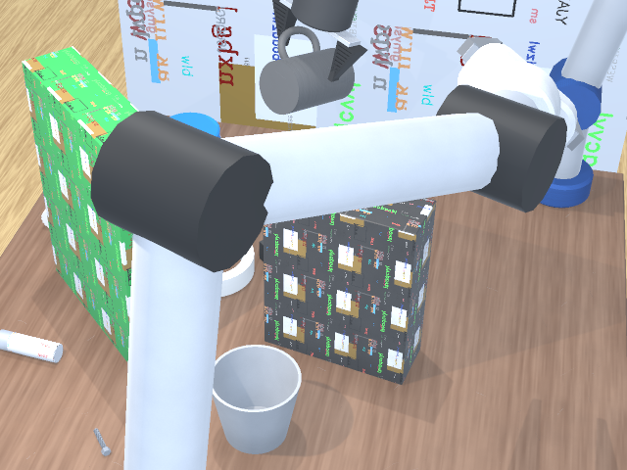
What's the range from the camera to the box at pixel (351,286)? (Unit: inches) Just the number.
44.5

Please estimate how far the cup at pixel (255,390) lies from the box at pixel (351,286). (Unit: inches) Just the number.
5.7

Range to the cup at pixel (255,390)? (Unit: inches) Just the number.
45.0

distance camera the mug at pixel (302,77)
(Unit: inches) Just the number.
54.3

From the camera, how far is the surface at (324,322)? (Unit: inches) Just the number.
46.3

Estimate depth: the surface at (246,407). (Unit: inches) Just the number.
45.3

